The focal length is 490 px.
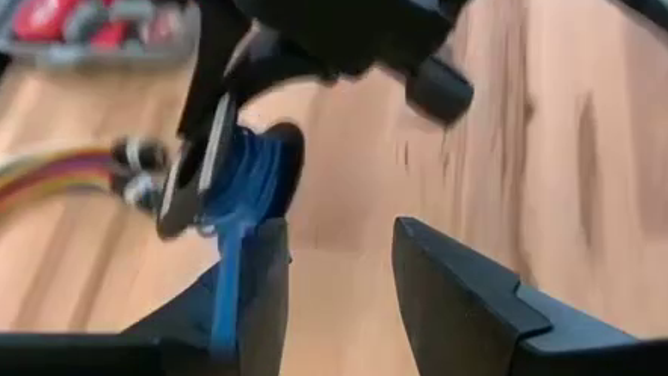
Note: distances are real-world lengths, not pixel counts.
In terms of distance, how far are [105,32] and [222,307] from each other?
40.0 centimetres

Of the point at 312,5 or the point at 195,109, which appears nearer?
the point at 312,5

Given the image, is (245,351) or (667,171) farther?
(667,171)

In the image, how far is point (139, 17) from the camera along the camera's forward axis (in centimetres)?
38.9

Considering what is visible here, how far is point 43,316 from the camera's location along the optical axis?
11.92 inches

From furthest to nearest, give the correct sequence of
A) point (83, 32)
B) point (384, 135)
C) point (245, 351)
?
point (83, 32) > point (384, 135) > point (245, 351)

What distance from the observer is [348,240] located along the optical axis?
28.2 centimetres

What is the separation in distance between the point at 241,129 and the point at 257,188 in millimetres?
27

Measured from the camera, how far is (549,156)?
0.916 feet

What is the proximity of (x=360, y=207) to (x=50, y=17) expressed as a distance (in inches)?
13.17

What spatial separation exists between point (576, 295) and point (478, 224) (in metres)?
0.056

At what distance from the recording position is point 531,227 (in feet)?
0.869

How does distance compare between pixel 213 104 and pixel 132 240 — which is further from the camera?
pixel 132 240

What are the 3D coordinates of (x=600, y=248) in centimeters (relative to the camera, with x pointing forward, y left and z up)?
(25.3, -13.0, -2.9)

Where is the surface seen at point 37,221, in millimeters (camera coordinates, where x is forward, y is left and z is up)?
(339, 217, -25)

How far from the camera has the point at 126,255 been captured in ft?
1.014

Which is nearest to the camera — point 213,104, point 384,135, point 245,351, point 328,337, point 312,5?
point 245,351

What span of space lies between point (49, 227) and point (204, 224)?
0.196 meters

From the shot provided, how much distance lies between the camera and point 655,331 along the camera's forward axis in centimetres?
23.3

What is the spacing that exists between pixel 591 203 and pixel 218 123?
0.194 m

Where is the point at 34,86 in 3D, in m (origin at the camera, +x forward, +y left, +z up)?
(0.408, 0.268, 0.090)

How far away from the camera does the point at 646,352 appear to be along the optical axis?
0.137 feet

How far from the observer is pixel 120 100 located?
37.6 cm
